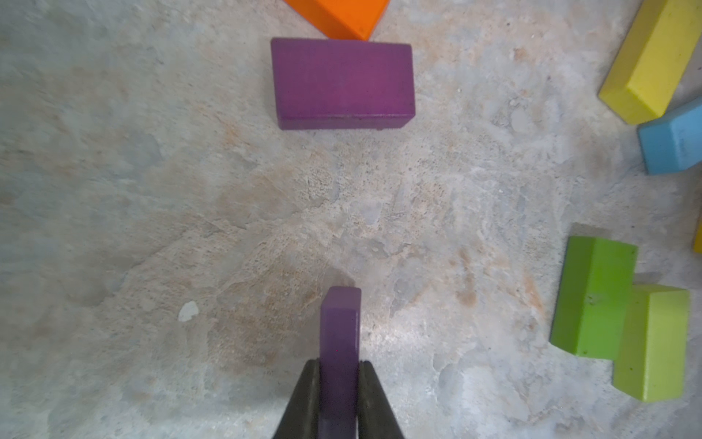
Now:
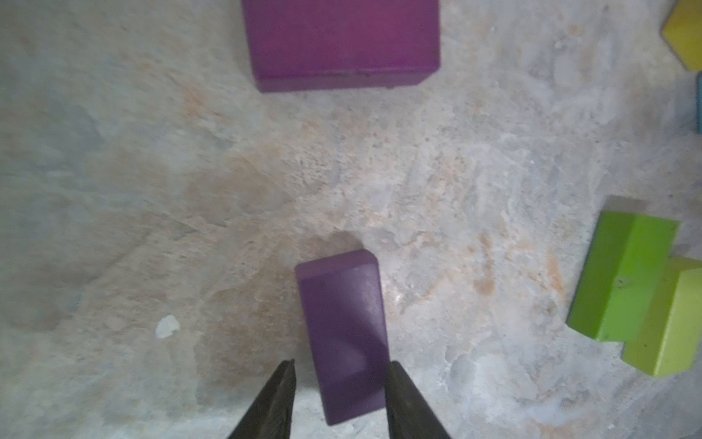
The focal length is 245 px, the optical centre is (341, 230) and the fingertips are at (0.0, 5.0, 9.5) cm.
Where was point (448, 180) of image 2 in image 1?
[428, 202]
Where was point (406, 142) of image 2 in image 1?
[393, 170]
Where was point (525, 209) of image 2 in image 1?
[498, 230]
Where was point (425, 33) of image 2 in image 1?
[404, 91]
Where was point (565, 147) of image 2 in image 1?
[528, 181]
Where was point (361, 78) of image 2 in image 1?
[356, 121]
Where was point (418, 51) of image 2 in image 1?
[398, 103]
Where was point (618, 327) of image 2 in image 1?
[596, 343]
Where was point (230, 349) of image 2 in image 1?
[238, 337]
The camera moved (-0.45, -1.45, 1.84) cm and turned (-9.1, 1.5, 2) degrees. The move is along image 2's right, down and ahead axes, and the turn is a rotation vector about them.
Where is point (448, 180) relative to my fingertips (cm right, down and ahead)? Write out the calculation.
Same point in image 1: (428, 202)
Lens distortion: small
Without the rotation = (428, 202) rotated by (9.1, -1.5, -2) degrees = (422, 159)
Parallax in x = 422 - 448 = -26 px
Pixels from centre = 422 - 341 = 81 px
Depth = (focal length · move right - pixels from centre · move ahead) / parallax = (245 · (-0.45) - 81 · 1.84) / (-26) = (-110.25 - 149.04) / (-26) = -259.29 / (-26) = 10.0 cm
Right of the camera = (x - centre x) · depth / focal length = (448 - 341) · 10.0 / 245 = 4.4 cm
Down from the camera = (y - centre y) · depth / focal length = (180 - 230) · 10.0 / 245 = -2.0 cm
Offset = (right, down, depth) - fingertips = (4.4, -2.0, 10.0) - (0.0, 5.0, 9.5) = (4.4, -7.0, 0.5) cm
Between the fingers? no
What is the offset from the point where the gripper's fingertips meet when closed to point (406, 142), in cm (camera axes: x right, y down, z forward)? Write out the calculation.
Same point in image 1: (393, 170)
Lens distortion: small
Without the rotation = (393, 170) rotated by (9.1, -1.5, -2) degrees = (386, 125)
Parallax in x = 386 - 406 = -20 px
Pixels from centre = 386 - 341 = 45 px
Depth = (focal length · move right - pixels from centre · move ahead) / parallax = (245 · (-0.45) - 45 · 1.84) / (-20) = (-110.25 - 82.8) / (-20) = -193.05 / (-20) = 9.7 cm
Right of the camera ≈ 2.6 cm
Down from the camera ≈ -3.3 cm
Offset = (right, down, depth) - fingertips = (2.6, -3.3, 9.7) - (0.0, 5.0, 9.5) = (2.6, -8.3, 0.2) cm
Between the fingers? no
